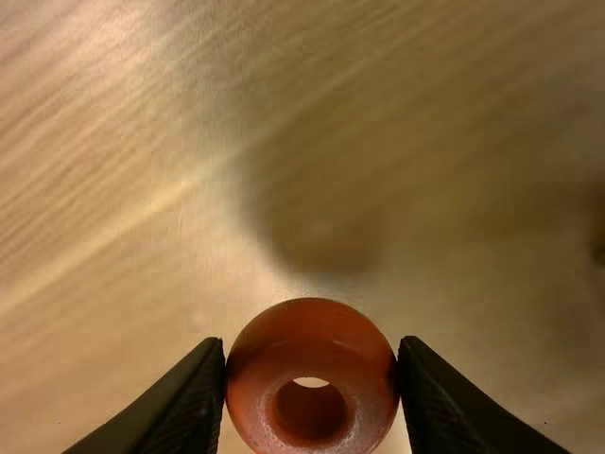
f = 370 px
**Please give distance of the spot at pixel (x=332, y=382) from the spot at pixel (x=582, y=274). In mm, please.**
109 mm

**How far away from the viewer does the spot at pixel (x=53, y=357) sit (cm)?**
14.8 cm

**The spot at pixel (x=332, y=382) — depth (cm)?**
8.2 cm

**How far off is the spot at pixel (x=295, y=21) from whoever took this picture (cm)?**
10.1 cm

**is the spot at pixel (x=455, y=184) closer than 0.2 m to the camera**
Yes

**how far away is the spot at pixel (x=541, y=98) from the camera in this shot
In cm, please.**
10.9 cm

